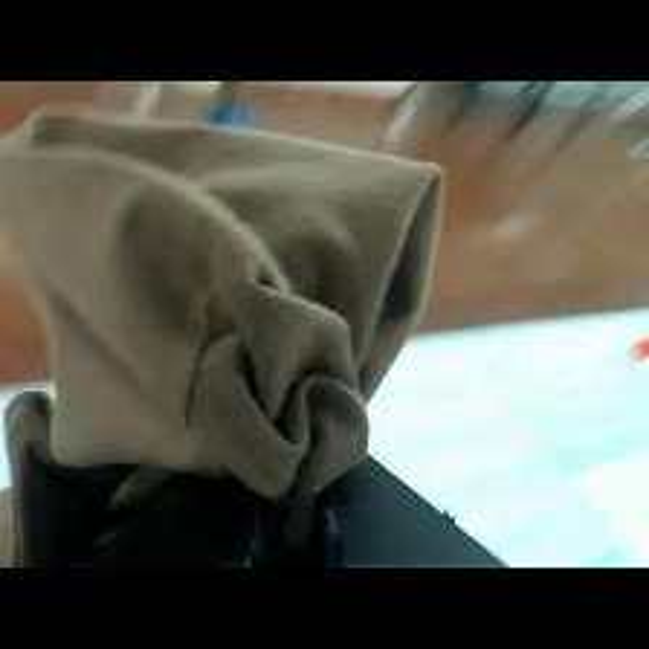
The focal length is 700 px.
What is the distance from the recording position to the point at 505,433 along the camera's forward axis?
36.95 inches

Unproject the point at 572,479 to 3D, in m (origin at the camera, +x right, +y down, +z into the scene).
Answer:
(0.360, 0.192, 0.928)

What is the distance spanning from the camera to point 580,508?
35.32 inches

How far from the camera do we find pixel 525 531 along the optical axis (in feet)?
2.740

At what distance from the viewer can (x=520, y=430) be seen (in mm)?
955

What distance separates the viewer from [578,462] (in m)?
0.956

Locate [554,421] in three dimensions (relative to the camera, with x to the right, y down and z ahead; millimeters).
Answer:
(361, 123, 996)

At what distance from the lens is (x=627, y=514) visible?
924 mm

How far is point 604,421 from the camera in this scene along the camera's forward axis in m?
1.040

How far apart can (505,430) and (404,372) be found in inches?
6.21

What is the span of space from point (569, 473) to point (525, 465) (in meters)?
0.070

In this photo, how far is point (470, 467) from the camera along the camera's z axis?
0.870 meters

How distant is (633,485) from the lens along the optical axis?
38.09 inches

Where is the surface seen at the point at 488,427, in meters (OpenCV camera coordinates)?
(0.249, 0.123, 0.934)

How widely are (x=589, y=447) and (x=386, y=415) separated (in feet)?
1.061
